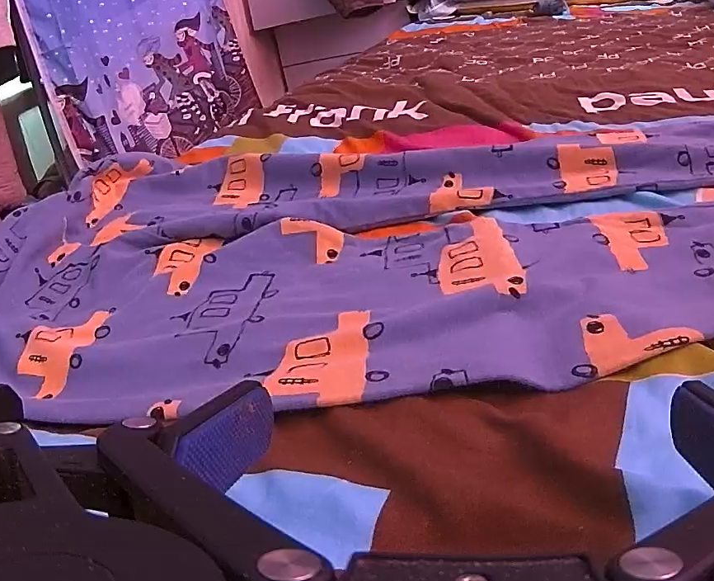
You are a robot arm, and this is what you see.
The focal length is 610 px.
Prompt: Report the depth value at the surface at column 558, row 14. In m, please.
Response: Approximately 1.259 m

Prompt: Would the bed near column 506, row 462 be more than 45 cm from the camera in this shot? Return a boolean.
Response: False

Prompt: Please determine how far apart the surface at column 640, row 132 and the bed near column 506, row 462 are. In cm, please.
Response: Approximately 38.8 cm

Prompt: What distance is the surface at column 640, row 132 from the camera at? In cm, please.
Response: Approximately 46.6 cm

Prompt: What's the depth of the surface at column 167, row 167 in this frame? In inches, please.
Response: Approximately 21.4 in

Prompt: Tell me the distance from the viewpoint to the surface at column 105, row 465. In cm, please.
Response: Approximately 8.6 cm

